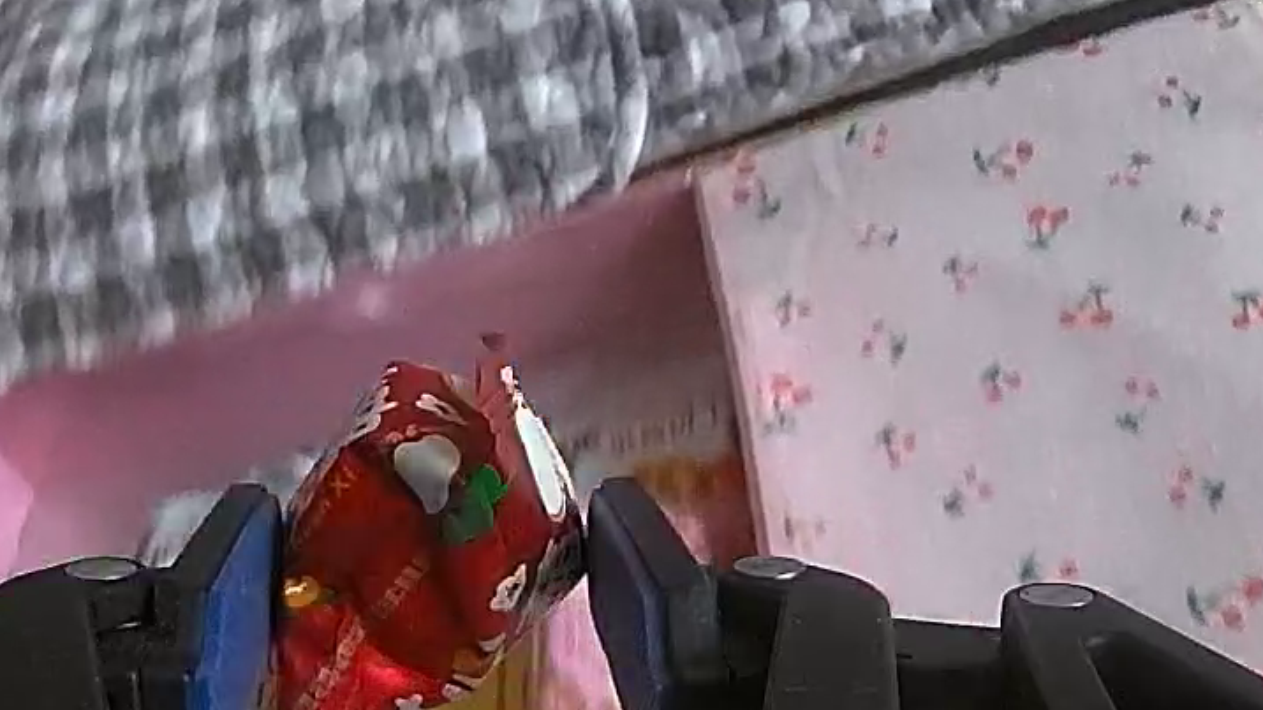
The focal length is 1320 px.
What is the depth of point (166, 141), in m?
0.456
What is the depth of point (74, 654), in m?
0.081
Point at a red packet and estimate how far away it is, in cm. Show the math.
Position in the image: (432, 531)
Endpoints: (349, 434), (449, 700)
Apparent size = sqrt((449 - 349)**2 + (700 - 434)**2) = 284 px
Physical size ~ 2.9 cm
Depth = focal length * physical size / apparent size = 1320 * 2.9 / 284 = 13.5 cm
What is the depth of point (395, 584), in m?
0.127
